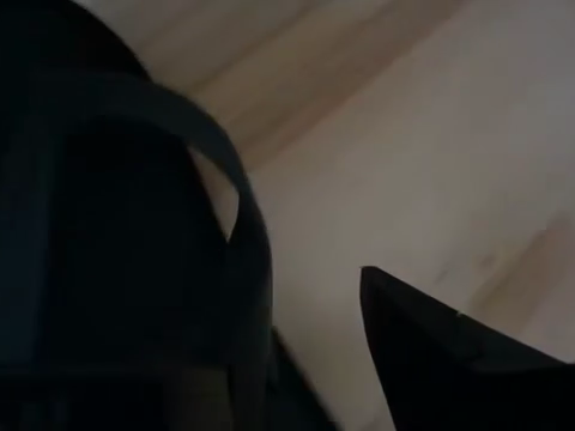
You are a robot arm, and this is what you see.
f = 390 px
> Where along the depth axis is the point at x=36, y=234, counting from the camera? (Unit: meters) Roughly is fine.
0.14 meters.
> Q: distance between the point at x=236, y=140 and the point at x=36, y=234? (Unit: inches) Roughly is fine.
4 inches.
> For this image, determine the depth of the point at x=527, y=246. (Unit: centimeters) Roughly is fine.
19 centimeters.
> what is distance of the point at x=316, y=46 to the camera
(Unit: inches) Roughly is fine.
8 inches.
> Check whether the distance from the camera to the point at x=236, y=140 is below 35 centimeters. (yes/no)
Yes.
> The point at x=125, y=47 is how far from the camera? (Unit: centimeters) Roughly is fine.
18 centimeters.
